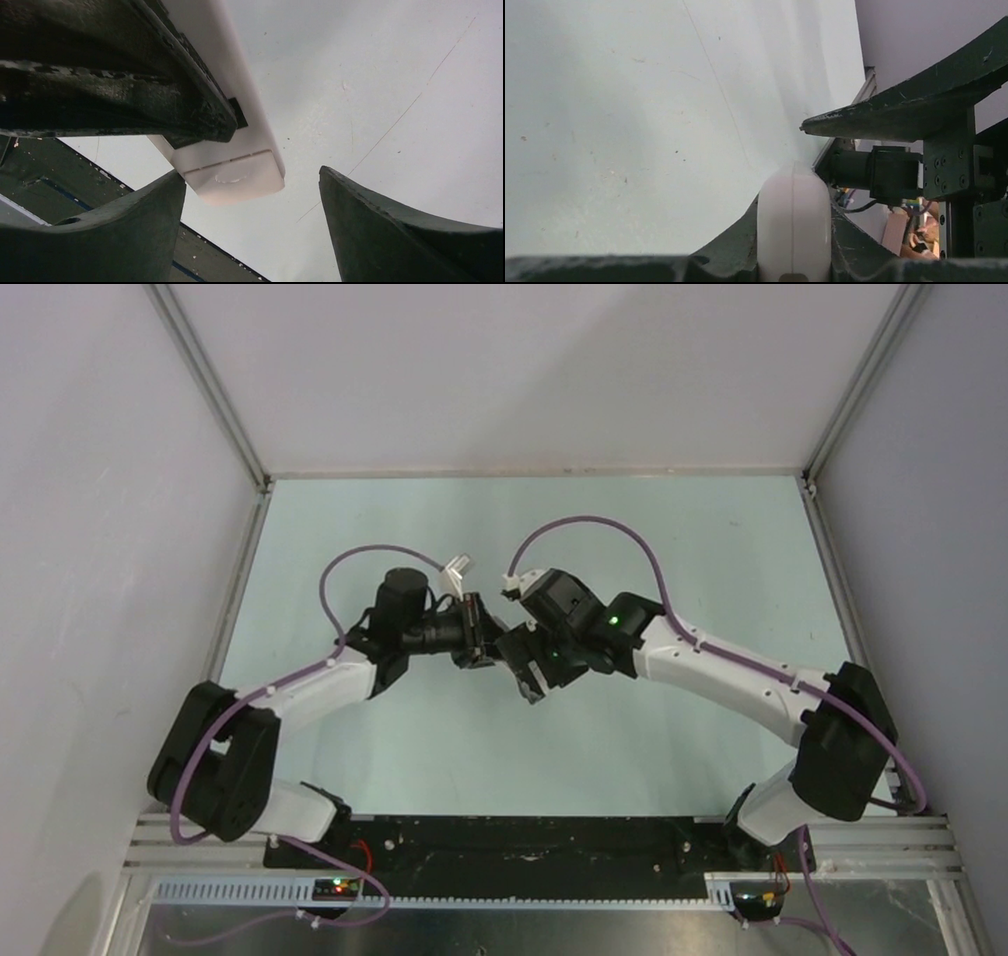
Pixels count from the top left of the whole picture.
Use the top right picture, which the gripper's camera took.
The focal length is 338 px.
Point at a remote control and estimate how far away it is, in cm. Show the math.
Position in the image: (792, 200)
Edge pixels: (757, 251), (830, 251)
Apparent size = 830 - 757 = 73 px
True size ≈ 1.7 cm
Distance = focal length * true size / apparent size = 338 * 1.7 / 73 = 7.9 cm
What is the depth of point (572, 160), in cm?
20.2
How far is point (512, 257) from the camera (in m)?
0.18
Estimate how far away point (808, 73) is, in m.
0.48
